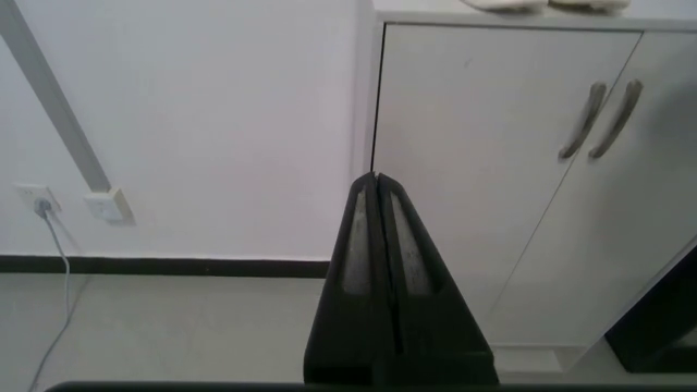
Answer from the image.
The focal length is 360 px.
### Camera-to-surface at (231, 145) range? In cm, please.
77.8cm

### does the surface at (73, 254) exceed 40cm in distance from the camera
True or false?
true

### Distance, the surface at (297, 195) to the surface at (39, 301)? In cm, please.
77.8cm

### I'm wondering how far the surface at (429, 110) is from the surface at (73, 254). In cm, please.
105.6cm

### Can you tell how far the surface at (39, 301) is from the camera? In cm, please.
96.6cm

